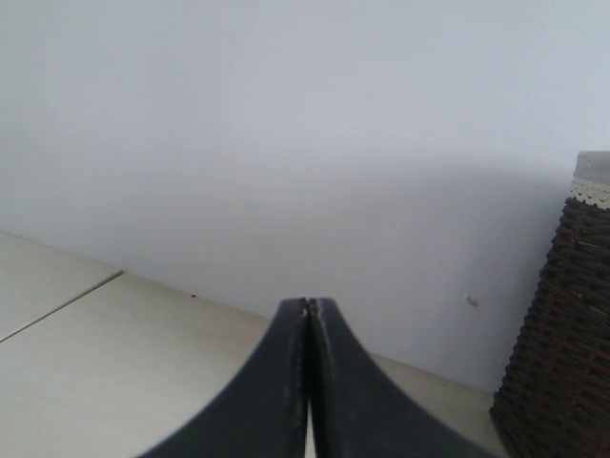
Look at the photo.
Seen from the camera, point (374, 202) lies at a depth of 65.1 cm.
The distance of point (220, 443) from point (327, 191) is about 60.3 cm.
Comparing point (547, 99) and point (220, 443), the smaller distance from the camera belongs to point (220, 443).
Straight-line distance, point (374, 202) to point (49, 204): 50.9 cm.
